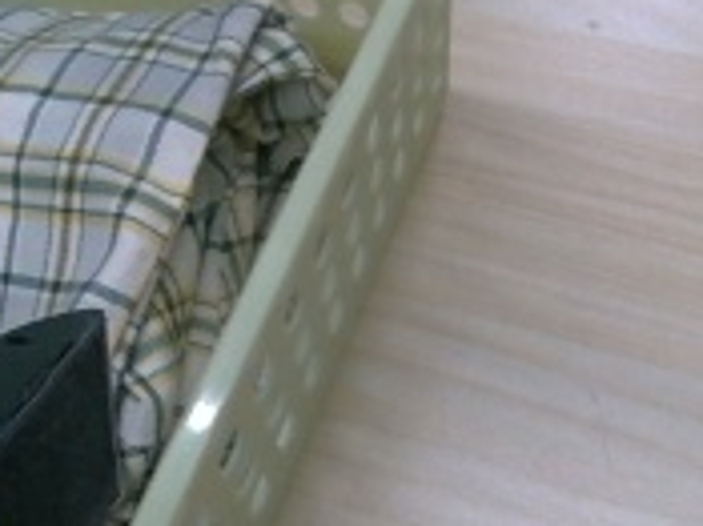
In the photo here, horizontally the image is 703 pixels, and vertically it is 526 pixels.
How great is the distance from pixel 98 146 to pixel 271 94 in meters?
0.047

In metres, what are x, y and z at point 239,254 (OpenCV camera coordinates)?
(-0.029, -0.002, 0.224)

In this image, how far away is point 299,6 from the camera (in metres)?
0.253

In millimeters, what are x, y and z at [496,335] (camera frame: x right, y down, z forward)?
(37, 18, 221)

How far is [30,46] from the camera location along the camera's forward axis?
0.720 ft

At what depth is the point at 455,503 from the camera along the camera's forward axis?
0.660ft

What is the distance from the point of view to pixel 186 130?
0.197 m

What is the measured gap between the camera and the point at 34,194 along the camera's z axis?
199 mm

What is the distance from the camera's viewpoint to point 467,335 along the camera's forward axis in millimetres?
222

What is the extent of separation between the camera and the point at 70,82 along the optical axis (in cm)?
20.7

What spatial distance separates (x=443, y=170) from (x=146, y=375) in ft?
0.354

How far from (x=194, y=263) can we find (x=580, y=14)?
14.8cm

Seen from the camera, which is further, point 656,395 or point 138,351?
point 656,395

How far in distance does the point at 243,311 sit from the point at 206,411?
0.017 metres

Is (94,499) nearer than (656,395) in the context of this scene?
Yes

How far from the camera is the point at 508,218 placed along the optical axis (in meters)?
0.238

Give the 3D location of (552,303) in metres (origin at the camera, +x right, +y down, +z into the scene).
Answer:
(0.051, 0.010, 0.224)

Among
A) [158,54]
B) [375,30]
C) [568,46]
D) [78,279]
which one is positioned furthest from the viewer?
[568,46]

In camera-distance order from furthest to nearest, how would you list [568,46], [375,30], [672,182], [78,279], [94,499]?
[568,46] > [672,182] > [78,279] > [375,30] > [94,499]

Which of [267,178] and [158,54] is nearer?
[158,54]

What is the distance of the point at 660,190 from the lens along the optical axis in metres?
0.237

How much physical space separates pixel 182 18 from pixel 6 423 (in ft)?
0.547

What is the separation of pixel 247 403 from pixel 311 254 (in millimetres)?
32
